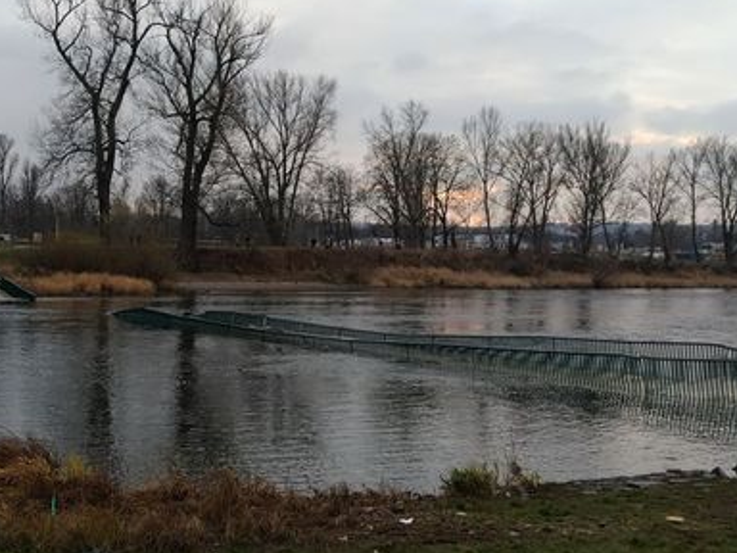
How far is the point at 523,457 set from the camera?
14.9 m

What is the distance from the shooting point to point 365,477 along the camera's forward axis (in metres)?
13.1

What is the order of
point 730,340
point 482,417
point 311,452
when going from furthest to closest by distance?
point 730,340
point 482,417
point 311,452

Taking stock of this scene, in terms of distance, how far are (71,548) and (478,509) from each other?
13.9ft

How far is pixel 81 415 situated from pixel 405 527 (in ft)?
31.0

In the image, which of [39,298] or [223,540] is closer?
[223,540]

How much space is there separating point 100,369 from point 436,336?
10.1m

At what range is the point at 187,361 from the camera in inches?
1020

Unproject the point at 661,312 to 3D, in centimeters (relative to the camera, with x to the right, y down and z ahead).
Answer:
(1508, 185, 5445)

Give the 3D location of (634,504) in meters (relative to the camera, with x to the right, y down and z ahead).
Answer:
(2.77, 2.39, 10.99)

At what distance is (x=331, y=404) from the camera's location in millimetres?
19278

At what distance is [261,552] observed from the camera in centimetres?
827

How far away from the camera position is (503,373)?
24988 mm

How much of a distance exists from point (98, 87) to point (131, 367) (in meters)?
51.0

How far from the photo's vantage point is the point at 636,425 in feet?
59.6

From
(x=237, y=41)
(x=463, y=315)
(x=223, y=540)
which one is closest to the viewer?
(x=223, y=540)

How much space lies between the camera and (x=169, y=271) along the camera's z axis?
215ft

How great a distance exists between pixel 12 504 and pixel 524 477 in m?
5.82

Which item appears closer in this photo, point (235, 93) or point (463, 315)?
point (463, 315)

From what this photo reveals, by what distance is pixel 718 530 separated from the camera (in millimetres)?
9510

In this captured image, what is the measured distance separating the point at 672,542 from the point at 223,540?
3.80 meters

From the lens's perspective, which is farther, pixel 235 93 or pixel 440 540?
pixel 235 93

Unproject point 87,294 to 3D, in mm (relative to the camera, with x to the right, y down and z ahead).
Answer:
(-16097, 1041, 57271)
